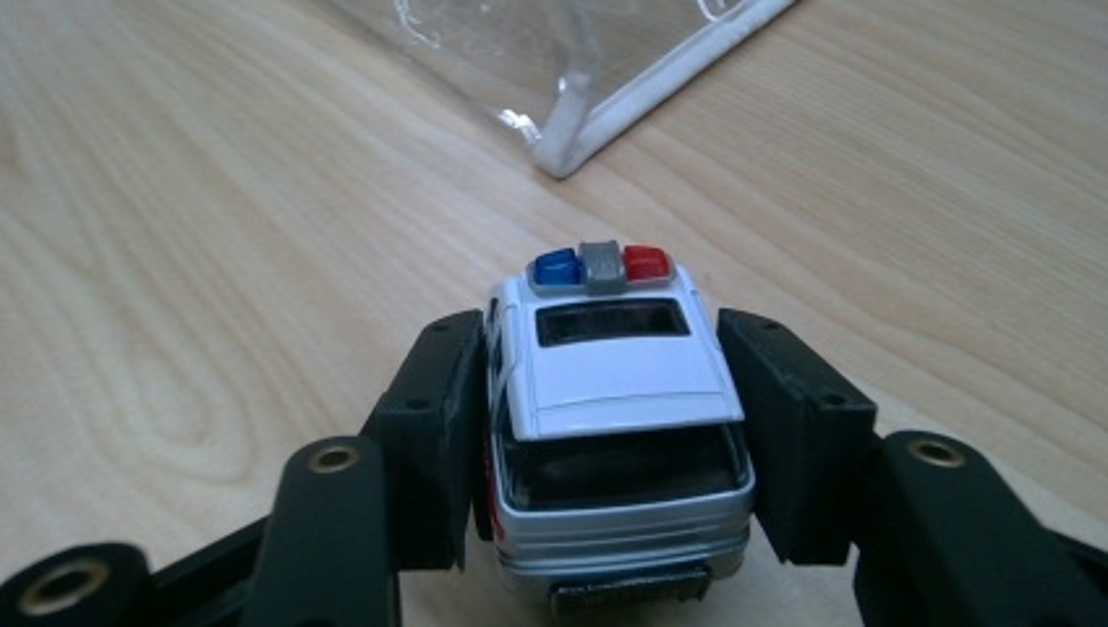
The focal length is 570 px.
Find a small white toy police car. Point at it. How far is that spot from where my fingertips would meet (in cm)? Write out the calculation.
Where the fingertips would meet: pixel (597, 346), depth ≈ 11.2 cm
Small white toy police car: pixel (620, 476), depth ≈ 7.4 cm
Ahead = object depth - fingertip depth = 7.4 - 11.2 = -3.8 cm
Right of the fingertips ≈ 0.0 cm
Down from the fingertips ≈ 1.5 cm
Straight-line distance = √(ahead² + right² + down²) = √((-3.8)² + 0.0² + 1.5²) = 4.1 cm
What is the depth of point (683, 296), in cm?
8.5
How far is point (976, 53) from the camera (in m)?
0.204
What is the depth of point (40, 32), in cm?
18.5
